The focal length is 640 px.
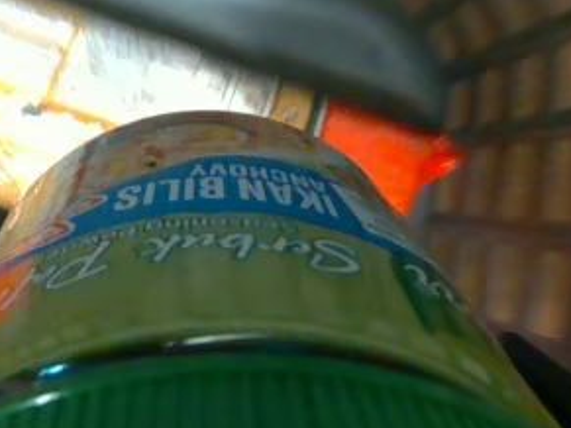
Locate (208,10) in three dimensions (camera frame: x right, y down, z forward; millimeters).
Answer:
(-34, -89, 272)

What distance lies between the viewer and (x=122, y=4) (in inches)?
10.51

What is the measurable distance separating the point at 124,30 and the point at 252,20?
0.057 m

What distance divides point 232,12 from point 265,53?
0.023 meters

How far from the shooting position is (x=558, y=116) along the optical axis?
0.682 feet

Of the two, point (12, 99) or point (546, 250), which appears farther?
point (12, 99)

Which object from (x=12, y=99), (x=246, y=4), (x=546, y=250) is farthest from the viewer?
(x=246, y=4)

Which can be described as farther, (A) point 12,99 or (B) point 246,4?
(B) point 246,4

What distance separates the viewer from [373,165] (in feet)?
0.864

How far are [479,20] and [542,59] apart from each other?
1.33 inches

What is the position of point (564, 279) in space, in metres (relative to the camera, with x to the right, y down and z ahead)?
(0.081, 0.019, 0.195)

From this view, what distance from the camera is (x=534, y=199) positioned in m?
0.212

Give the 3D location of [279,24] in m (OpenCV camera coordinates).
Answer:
(-0.003, -0.084, 0.276)

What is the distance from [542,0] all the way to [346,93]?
0.311 ft

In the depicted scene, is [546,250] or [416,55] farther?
[416,55]

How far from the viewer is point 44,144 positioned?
0.241 metres

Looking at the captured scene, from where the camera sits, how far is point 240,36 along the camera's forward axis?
0.902ft

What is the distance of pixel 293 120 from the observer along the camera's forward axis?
0.856ft

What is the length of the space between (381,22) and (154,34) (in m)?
0.100

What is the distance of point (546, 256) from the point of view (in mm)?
203

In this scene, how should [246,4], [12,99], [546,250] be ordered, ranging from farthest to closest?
[246,4], [12,99], [546,250]

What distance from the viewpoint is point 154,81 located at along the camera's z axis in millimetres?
248

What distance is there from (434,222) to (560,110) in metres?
0.073
